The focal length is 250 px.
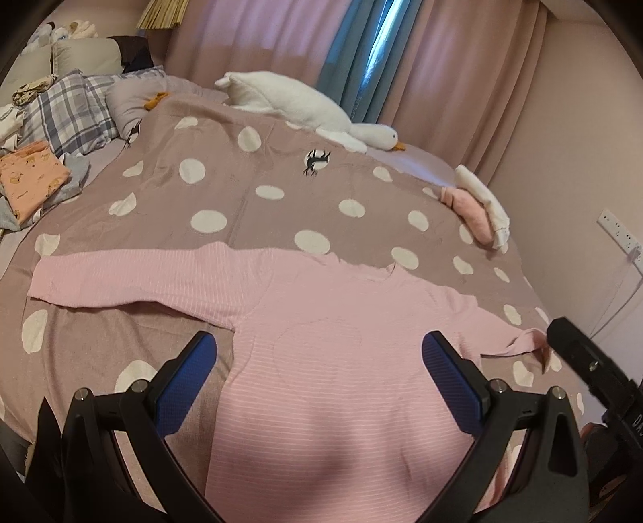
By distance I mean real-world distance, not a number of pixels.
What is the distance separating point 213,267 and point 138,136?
555 mm

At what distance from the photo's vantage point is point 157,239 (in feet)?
1.095

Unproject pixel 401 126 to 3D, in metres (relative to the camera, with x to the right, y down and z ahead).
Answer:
(0.464, -0.800, 1.236)

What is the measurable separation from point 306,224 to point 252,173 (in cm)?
21.9

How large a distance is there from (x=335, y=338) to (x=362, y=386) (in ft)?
0.228

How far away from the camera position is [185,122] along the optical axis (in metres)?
0.508

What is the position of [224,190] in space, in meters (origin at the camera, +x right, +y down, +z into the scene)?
(-0.215, -0.158, 0.495)

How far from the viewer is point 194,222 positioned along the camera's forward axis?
39.4 centimetres

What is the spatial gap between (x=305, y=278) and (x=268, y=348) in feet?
0.441

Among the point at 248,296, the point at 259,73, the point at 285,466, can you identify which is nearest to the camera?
the point at 285,466

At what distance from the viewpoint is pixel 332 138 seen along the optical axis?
0.748 metres

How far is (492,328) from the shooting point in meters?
0.410

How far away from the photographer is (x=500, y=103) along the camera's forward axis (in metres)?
1.019

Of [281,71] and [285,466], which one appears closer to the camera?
[285,466]

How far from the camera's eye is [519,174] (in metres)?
1.137

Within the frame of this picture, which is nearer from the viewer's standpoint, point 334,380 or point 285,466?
point 285,466

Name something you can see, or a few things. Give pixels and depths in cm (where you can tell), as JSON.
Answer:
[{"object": "orange garment", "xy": [27, 177]}, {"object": "polka-dot bedspread", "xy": [241, 192], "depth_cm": 51.0}, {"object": "plaid pillow", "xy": [68, 112]}]

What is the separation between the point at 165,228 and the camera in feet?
1.176
